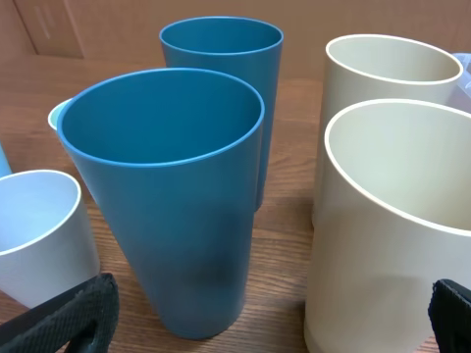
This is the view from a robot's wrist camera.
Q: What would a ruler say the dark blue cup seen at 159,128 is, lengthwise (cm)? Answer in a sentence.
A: The true length of the dark blue cup seen at 159,128, not its pixel size, is 13.5 centimeters.
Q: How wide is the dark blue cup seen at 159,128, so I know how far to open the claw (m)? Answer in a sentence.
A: The true width of the dark blue cup seen at 159,128 is 0.076 meters.
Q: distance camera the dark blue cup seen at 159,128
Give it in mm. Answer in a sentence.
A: The depth of the dark blue cup seen at 159,128 is 188 millimeters.
